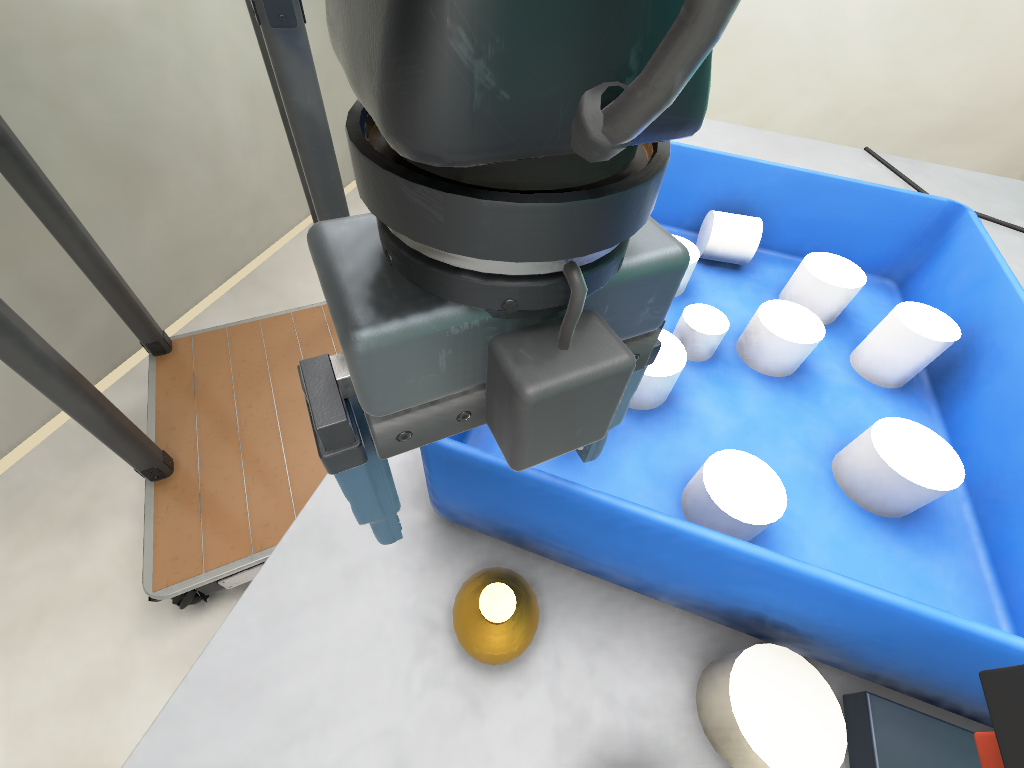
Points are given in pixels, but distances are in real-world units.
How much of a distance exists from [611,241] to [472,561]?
0.30 metres

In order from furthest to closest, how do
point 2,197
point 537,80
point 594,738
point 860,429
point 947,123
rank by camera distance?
1. point 947,123
2. point 2,197
3. point 860,429
4. point 594,738
5. point 537,80

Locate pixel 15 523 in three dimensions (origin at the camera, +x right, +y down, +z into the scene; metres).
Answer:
(-1.179, 0.331, 1.055)

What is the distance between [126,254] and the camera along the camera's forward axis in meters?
1.29

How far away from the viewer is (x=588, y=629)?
0.32 m

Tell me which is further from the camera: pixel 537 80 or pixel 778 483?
pixel 778 483

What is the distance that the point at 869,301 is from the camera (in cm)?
56.6

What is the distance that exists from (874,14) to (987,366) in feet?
5.32

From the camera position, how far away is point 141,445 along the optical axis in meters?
0.92

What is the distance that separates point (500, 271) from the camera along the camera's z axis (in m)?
0.09

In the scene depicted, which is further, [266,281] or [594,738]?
[266,281]

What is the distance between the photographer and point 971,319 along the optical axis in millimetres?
448

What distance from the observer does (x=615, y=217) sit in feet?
0.28

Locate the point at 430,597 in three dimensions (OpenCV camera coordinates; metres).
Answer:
(-0.059, 0.155, 0.322)

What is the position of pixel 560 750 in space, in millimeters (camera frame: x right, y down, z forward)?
(30, 225, 272)

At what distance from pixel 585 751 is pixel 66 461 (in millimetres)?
1501

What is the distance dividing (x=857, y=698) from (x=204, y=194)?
1.89 meters

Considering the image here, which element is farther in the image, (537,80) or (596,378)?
(596,378)

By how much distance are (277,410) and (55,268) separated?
67.8 cm

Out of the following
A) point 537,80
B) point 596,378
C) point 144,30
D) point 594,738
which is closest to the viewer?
point 537,80

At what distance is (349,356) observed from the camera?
0.10 m

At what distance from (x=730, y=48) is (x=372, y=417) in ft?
6.59

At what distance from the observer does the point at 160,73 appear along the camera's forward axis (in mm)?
1234
